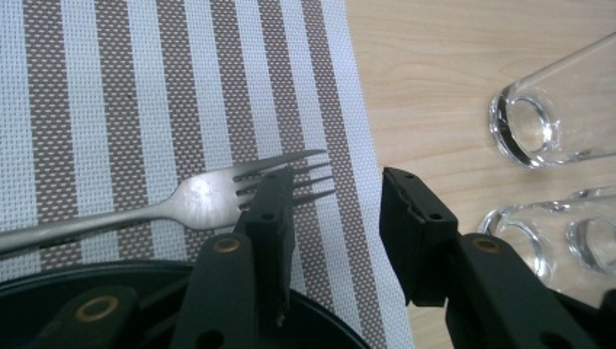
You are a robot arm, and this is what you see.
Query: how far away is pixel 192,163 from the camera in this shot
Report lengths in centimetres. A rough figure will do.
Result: 13 cm
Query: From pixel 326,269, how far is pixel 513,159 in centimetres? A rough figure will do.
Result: 14 cm
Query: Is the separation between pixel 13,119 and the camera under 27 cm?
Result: yes
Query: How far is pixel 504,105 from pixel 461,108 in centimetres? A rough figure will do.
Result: 3 cm
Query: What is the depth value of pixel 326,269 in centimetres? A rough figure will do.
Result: 14 cm
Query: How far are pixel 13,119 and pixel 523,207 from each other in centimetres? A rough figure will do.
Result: 25 cm
